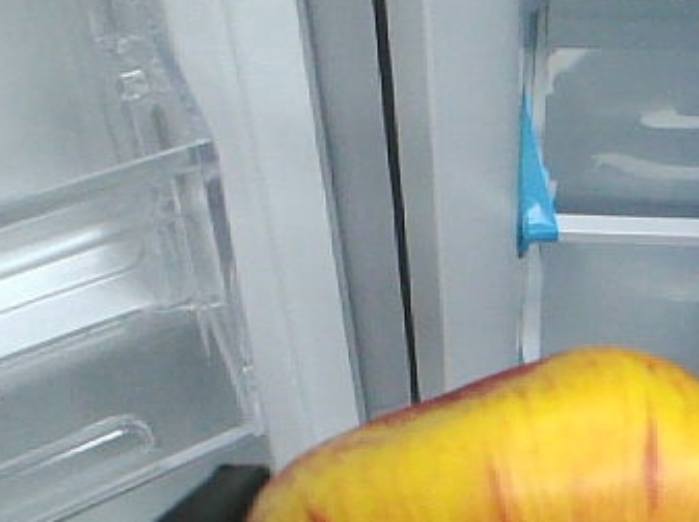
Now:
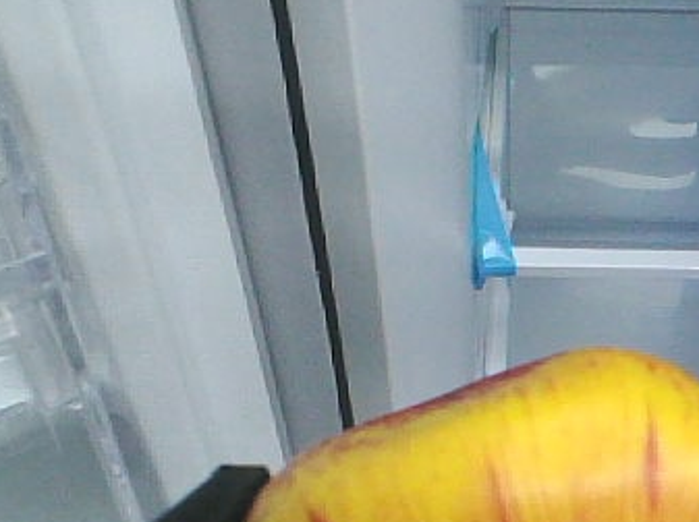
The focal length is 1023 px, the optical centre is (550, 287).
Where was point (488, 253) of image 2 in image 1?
[533, 219]
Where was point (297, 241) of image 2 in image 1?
[377, 197]
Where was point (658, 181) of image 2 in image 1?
[689, 161]
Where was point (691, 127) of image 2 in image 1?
out of view
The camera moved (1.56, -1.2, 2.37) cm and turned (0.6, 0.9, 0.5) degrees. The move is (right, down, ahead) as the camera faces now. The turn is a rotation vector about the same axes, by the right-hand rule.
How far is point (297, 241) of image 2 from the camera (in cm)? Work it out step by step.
In image 1: (377, 197)
Lens distortion: small
Without the rotation = (377, 197) rotated by (-0.6, -0.9, -0.5) degrees = (360, 209)
Disparity in x = 360 − 297 = 63 px
Pixels from centre = 360 − 550 = -190 px
Depth = (focal length × move right − pixels from centre × move ahead) ÷ disparity = (1023 × 1.56 − (-190) × 2.37) ÷ 63 = (1595.88 − (-450.3)) ÷ 63 = 2046.18 ÷ 63 = 32.5 cm
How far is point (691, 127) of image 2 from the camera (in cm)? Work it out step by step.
In image 1: out of view, so can't triangulate
Depth by eye ≈ 91.6 cm
